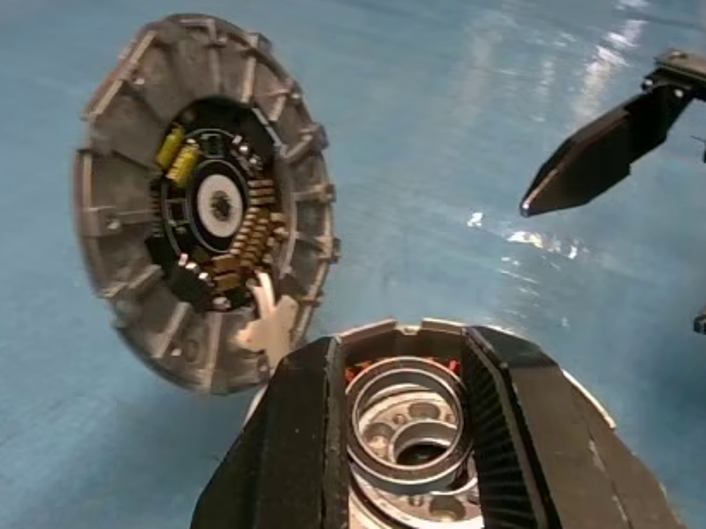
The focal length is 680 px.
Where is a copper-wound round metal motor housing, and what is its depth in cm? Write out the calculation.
Pixel: (201, 177)
Edge pixels: (190, 13), (218, 392)
Span in pixels = sqrt((218 - 190)**2 + (392 - 13)**2) = 380 px
Actual span ~ 8.9 cm
Distance from the camera = focal length * actual span / span in pixels = 680 * 8.9 / 380 = 15.9 cm
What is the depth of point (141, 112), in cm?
14.5
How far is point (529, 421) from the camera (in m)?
0.07
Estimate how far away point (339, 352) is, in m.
0.09
